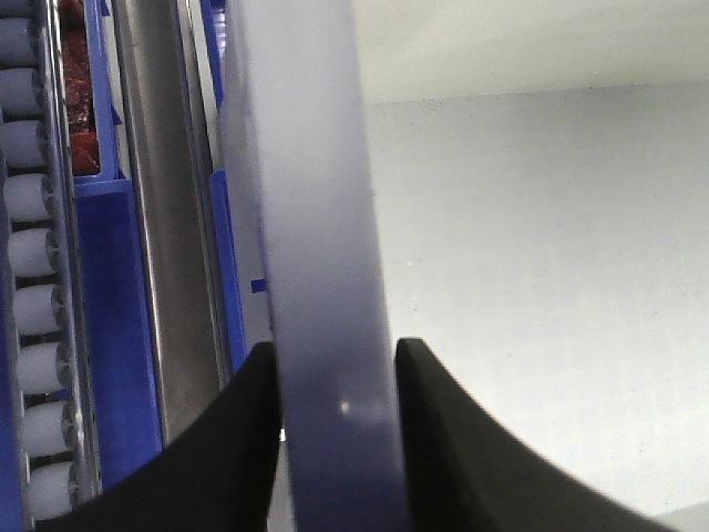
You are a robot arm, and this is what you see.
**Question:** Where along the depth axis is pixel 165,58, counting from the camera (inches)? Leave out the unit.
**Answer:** 13.9

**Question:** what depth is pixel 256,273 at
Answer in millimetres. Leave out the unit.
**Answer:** 286

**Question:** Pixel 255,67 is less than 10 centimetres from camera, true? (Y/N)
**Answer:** Y

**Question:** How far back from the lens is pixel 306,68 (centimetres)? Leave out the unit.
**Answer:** 8.1

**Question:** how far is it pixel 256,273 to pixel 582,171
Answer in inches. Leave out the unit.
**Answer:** 7.6

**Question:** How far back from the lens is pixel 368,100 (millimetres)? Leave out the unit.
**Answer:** 281

